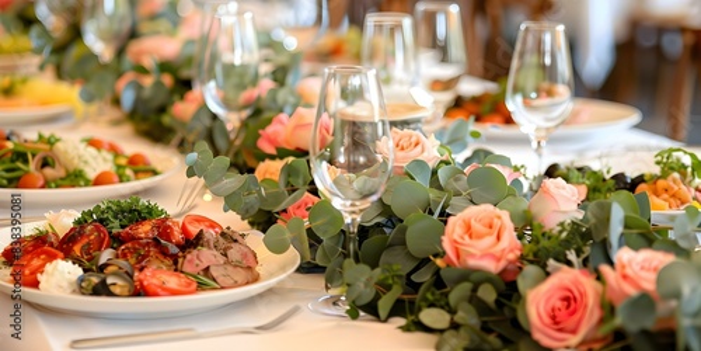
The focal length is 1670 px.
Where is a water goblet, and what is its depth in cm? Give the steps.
Position in the image: (349, 153)
Endpoints: (341, 313), (355, 66)
Span in the image = sqrt((355 - 341)^2 + (313 - 66)^2) = 247 px
Actual span: about 19.5 cm
Distance from the camera = focal length * actual span / span in the image = 1670 * 19.5 / 247 = 131.8 cm
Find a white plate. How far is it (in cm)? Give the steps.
Position in the image: (576, 131)
Endpoints: (482, 135), (641, 114)
Span in the image = sqrt((641 - 482)^2 + (135 - 114)^2) = 160 px
Actual span: about 20.6 cm
Distance from the camera = focal length * actual span / span in the image = 1670 * 20.6 / 160 = 215.0 cm
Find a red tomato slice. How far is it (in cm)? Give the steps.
Position in the image: (166, 282)
Endpoints: (136, 278), (196, 287)
Span in the image = sqrt((196 - 136)^2 + (287 - 278)^2) = 61 px
Actual span: about 4.9 cm
Distance from the camera = focal length * actual span / span in the image = 1670 * 4.9 / 61 = 134.1 cm
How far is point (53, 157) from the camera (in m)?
1.780
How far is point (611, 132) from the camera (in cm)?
211.9
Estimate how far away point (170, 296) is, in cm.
131.5
